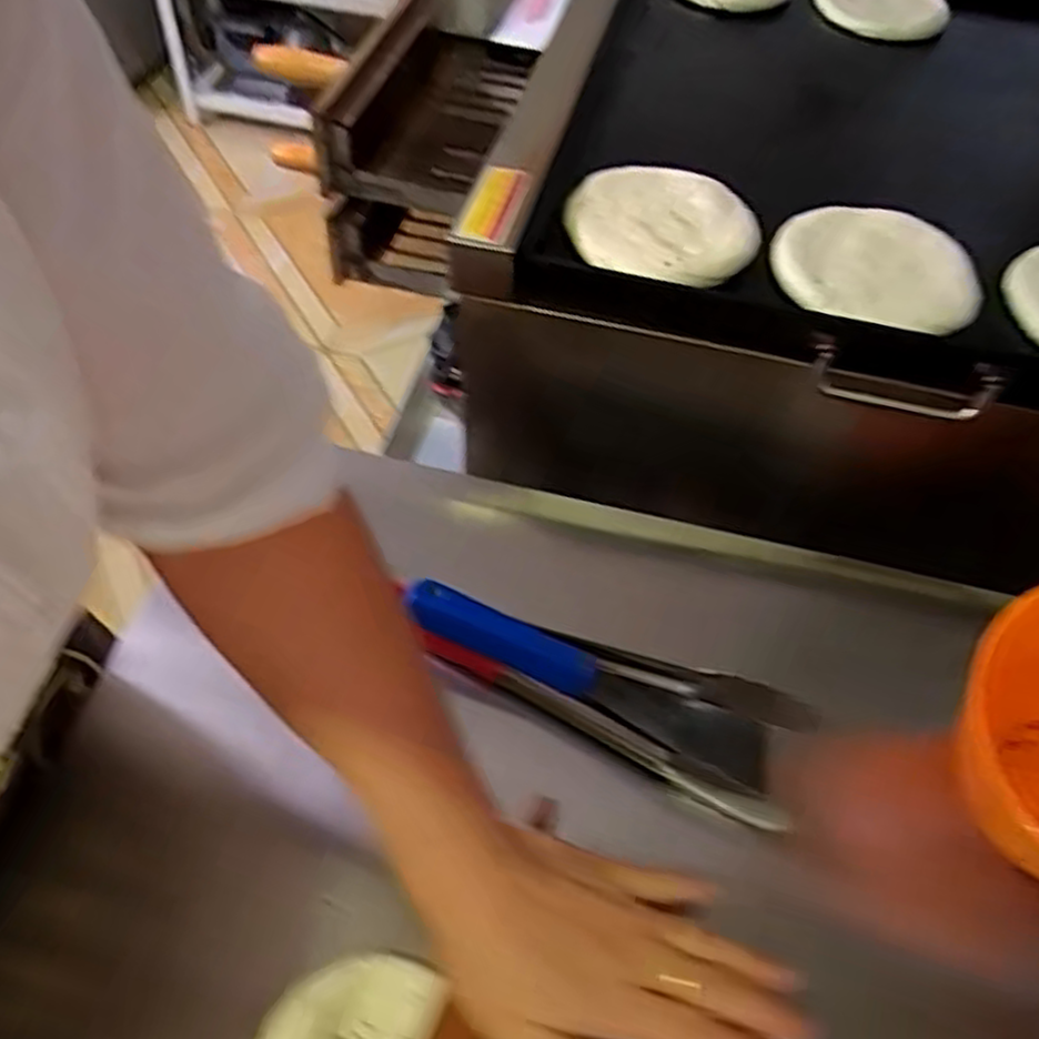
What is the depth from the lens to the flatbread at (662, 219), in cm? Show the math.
Opposite edges: (565, 204), (761, 244)
True size across the view ~ 14.3 cm
Size in pixels = sqrt((761 - 565)**2 + (244 - 204)**2) = 200 px
Focal length ~ 820 px
Distance from the camera = focal length * true size / size in pixels = 820 * 14.3 / 200 = 58.6 cm
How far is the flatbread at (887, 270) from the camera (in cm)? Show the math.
Opposite edges: (770, 245), (981, 289)
True size across the view ~ 14.9 cm
Size in pixels = sqrt((981 - 770)**2 + (289 - 245)**2) = 216 px
Distance from the camera = focal length * true size / size in pixels = 820 * 14.9 / 216 = 56.6 cm
